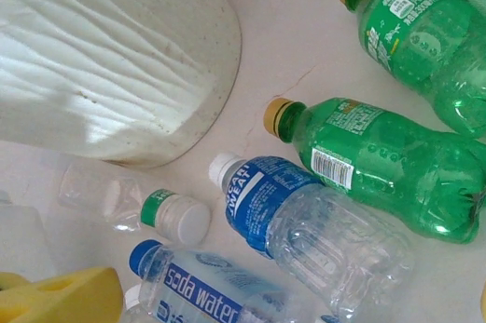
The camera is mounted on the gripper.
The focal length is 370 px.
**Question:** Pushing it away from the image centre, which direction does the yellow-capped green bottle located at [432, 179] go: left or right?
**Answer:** right

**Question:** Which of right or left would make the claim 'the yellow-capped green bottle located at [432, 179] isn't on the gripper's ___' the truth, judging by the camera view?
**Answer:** left

